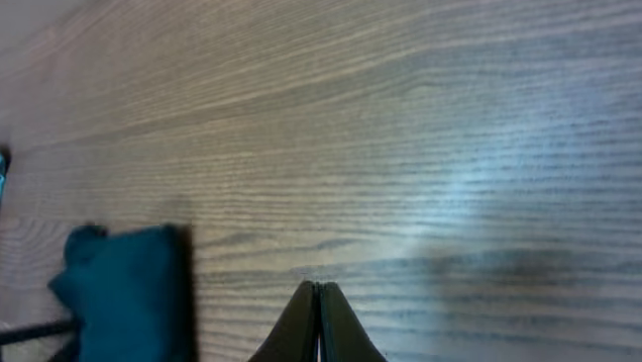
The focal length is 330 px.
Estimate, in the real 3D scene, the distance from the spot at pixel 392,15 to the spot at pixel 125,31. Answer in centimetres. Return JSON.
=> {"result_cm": 28.5}
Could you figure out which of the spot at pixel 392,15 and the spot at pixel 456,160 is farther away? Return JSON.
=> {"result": "spot at pixel 392,15"}
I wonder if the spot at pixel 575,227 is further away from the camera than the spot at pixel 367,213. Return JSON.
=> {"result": false}
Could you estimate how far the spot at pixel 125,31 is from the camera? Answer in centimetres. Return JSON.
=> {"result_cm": 32.9}
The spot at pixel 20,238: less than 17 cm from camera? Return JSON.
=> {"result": false}
